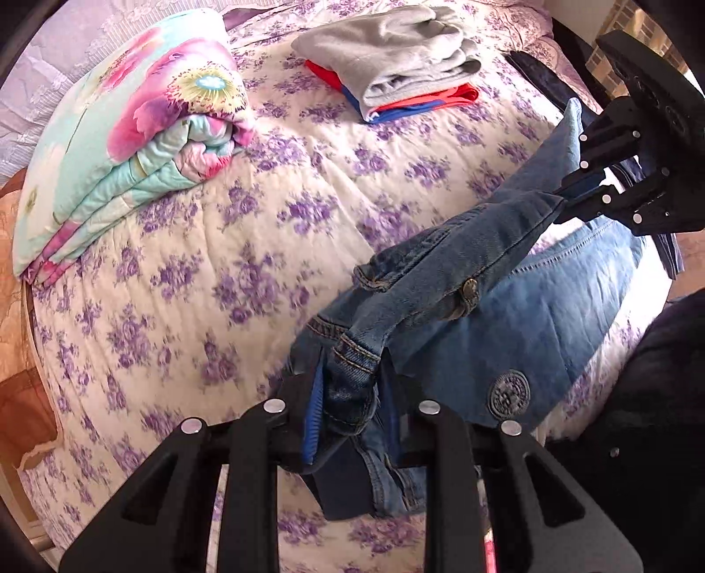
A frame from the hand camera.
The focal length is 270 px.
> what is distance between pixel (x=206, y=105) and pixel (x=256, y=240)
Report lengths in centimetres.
15.2
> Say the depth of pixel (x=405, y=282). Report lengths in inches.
4.7
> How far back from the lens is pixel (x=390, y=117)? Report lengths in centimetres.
30.8
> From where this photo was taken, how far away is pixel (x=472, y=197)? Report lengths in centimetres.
28.5
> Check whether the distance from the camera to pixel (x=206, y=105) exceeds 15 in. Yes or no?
No
